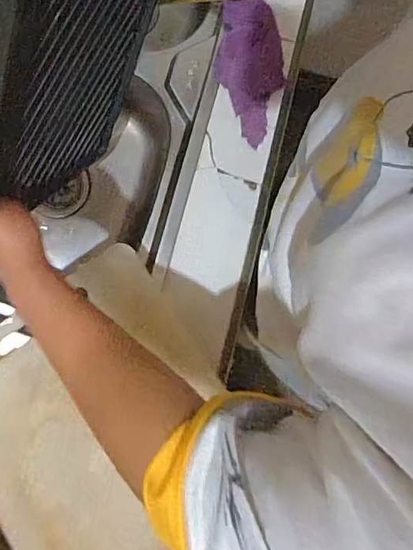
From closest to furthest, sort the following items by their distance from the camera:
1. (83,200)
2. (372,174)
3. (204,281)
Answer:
1. (372,174)
2. (204,281)
3. (83,200)

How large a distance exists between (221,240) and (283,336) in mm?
131

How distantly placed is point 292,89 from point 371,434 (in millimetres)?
443

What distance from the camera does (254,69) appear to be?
0.566 meters

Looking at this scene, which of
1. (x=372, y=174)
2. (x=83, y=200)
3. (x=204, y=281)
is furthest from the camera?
(x=83, y=200)

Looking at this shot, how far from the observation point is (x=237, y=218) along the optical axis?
1.952 feet

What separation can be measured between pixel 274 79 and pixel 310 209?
0.301 metres

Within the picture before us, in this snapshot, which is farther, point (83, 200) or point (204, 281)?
point (83, 200)

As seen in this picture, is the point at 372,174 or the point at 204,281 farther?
the point at 204,281

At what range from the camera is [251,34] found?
556mm

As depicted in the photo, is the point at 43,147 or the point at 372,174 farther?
the point at 43,147

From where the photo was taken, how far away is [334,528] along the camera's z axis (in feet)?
0.866

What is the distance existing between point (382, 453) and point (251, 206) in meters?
0.374

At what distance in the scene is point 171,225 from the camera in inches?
22.69

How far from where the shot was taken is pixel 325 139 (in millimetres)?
349

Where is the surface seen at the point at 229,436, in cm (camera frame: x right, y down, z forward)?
(0.7, 8.5, 31.9)

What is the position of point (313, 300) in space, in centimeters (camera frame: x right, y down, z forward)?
(6.4, 0.6, 32.5)

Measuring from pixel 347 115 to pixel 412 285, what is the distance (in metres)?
0.134

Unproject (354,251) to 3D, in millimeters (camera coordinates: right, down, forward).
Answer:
(80, -22, 282)

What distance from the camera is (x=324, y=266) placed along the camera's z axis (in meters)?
0.310

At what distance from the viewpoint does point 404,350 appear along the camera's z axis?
0.832ft

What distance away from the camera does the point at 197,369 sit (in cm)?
57.9

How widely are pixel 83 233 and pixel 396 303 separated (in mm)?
565
